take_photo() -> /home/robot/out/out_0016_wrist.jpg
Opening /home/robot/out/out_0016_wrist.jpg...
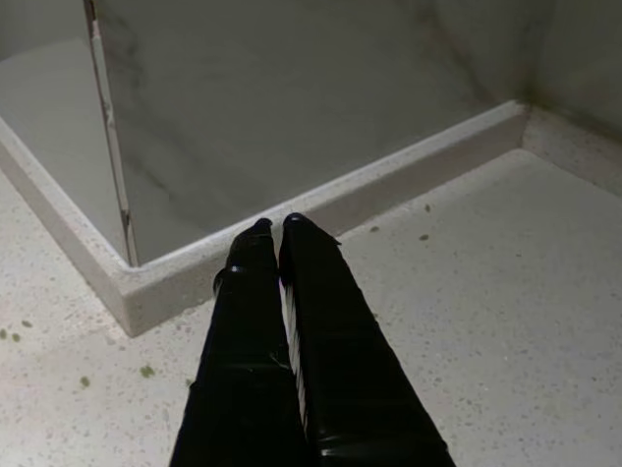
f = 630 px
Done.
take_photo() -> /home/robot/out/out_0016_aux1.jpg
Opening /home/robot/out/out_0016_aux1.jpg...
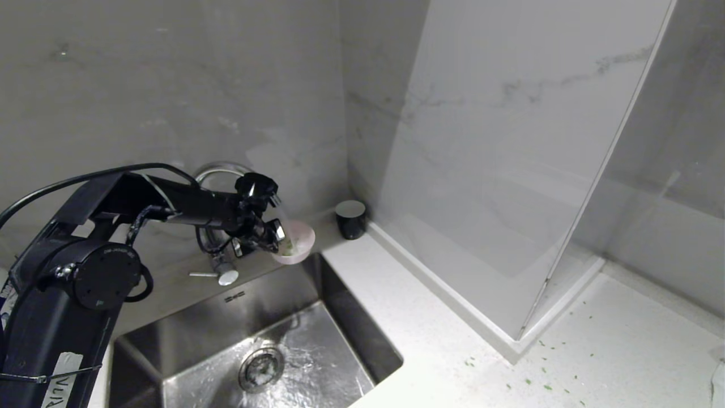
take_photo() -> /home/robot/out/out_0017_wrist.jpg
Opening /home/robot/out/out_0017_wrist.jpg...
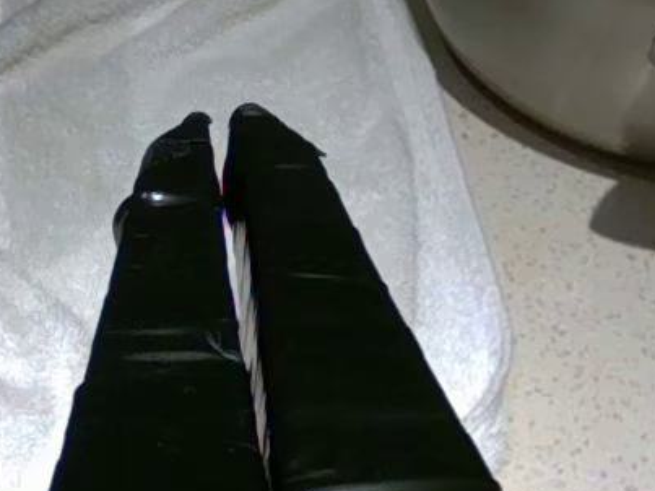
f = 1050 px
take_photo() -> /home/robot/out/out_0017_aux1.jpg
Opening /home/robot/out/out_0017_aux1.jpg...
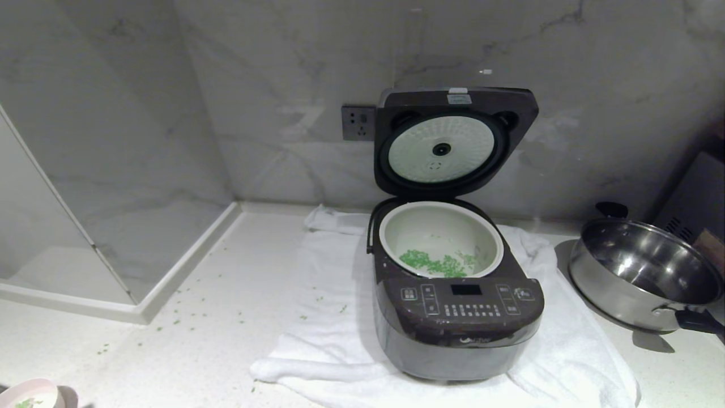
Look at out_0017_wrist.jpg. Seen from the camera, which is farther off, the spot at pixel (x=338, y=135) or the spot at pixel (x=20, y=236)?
The spot at pixel (x=338, y=135)
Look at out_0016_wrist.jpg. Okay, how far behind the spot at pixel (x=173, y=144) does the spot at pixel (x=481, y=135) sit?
20.0 cm
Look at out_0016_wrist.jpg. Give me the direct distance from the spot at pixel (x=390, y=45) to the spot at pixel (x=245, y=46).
12.9 cm
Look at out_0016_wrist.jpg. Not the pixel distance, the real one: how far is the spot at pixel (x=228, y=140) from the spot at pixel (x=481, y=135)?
26.5 cm
